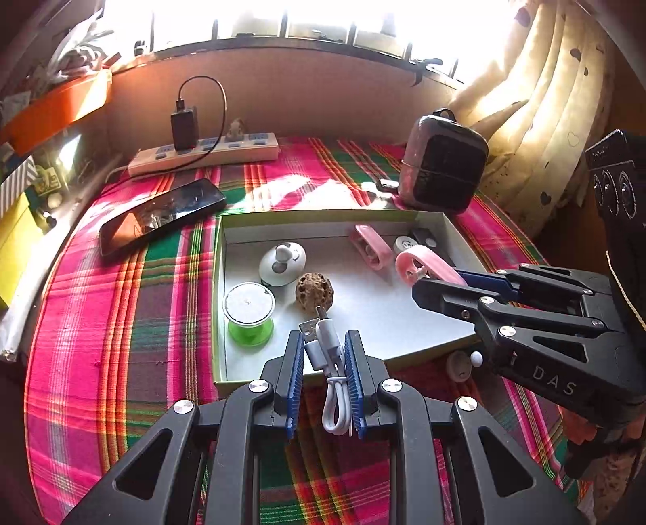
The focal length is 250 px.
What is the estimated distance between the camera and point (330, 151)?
422 mm

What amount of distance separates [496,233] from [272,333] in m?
0.380

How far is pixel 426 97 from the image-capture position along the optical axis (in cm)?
44.4

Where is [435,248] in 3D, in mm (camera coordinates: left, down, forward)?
(-114, -27, 236)

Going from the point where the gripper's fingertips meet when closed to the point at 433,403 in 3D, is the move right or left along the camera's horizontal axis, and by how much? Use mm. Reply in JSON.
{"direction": "right", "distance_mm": 39}

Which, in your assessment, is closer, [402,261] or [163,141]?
[402,261]

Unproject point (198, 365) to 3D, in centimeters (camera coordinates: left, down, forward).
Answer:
(8.8, 6.4, 15.2)

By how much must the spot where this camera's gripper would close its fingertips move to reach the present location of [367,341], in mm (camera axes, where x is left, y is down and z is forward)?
(-34, 16, 53)

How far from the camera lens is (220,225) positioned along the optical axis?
7.68 inches

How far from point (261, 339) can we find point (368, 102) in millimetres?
532

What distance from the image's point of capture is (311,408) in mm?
146

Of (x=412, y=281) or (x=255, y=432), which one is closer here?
(x=255, y=432)

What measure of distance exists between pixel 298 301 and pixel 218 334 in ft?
0.212

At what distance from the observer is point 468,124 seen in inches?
17.48

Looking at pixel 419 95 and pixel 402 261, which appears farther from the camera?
pixel 419 95

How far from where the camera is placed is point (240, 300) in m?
0.153

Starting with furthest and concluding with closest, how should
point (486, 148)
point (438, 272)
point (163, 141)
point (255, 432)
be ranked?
point (163, 141), point (486, 148), point (438, 272), point (255, 432)

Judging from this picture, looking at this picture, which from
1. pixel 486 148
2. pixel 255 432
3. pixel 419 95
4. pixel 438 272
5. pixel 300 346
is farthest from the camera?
pixel 419 95

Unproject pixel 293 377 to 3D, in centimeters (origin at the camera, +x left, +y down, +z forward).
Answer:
(1.1, 3.7, 8.5)

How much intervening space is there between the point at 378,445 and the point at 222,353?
0.121 m

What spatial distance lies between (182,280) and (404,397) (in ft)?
0.651

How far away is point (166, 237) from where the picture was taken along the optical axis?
225mm

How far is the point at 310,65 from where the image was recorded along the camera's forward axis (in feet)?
1.215

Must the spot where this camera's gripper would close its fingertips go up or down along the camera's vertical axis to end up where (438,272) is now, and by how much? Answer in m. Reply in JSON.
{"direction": "up", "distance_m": 0.036}

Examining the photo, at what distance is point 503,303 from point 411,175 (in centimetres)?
23.7

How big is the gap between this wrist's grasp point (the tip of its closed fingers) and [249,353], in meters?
0.063

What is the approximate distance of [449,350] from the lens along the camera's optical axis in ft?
0.554
